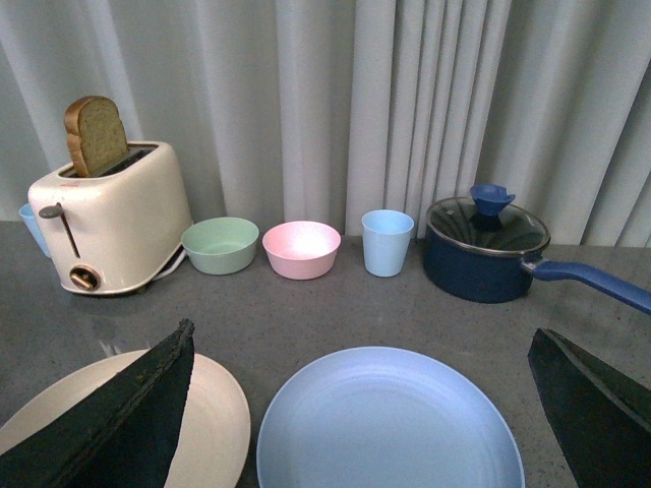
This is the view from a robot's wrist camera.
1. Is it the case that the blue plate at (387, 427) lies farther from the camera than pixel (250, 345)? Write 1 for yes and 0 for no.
0
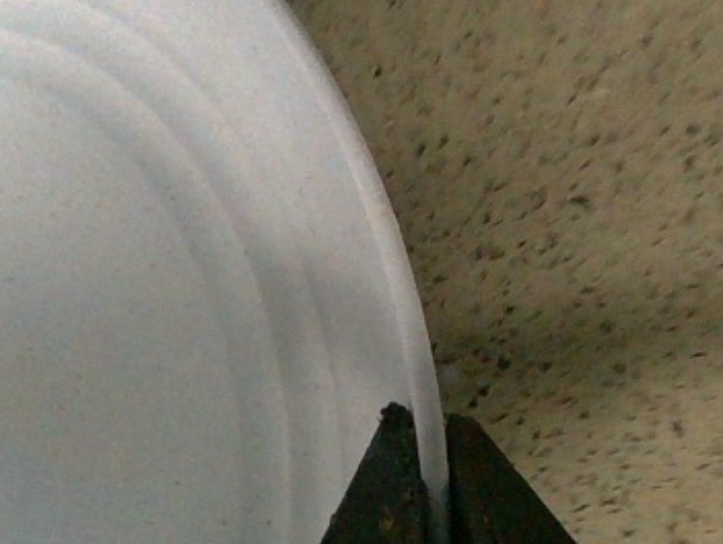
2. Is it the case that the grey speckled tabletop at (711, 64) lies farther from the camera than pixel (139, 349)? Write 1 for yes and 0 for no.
1
